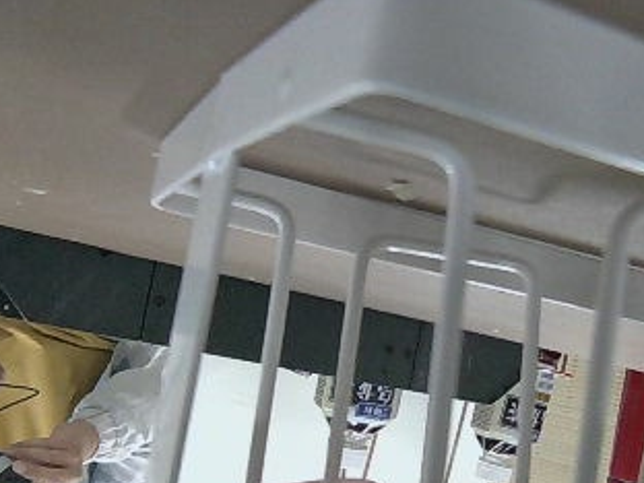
How far does the camera sit from the spot at pixel x=638, y=244?
A. 0.224 m
B. 0.129 m
Answer: A.
How far does the camera sit from the spot at pixel x=510, y=401?
A. 0.419 m
B. 0.230 m
C. 0.763 m
D. 1.391 m
Answer: C.
How far does the camera sit from the spot at pixel x=506, y=176?
A. 0.044 m
B. 0.090 m
C. 0.021 m
D. 0.184 m
Answer: D.
How far does the camera sit from the spot at pixel x=564, y=65?
A. 0.145 m
B. 0.208 m
C. 0.101 m
Answer: C.
